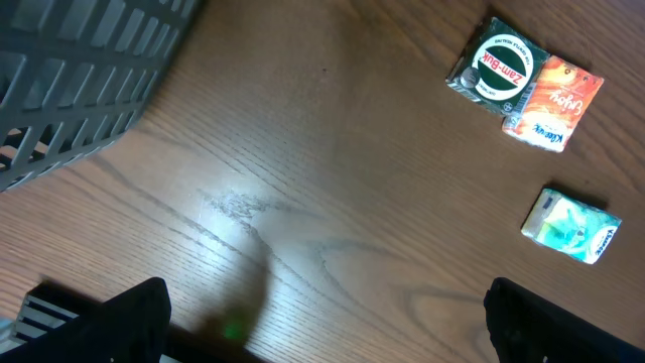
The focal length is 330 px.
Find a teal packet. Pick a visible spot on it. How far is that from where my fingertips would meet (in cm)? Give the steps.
Where the fingertips would meet: at (321, 298), depth ~ 9.5 cm
Teal packet: at (567, 226), depth ~ 31.8 cm
Forward = object depth - fingertip depth = 31.8 - 9.5 = 22.3 cm
Right of the fingertips ~ 23.9 cm
Down from the fingertips ~ 0.9 cm
Total distance = sqrt(forward**2 + right**2 + down**2) = sqrt(22.3**2 + 23.9**2 + 0.9**2) = 32.7 cm
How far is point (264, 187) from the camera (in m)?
0.330
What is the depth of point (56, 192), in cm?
32.4
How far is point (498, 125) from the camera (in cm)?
32.3
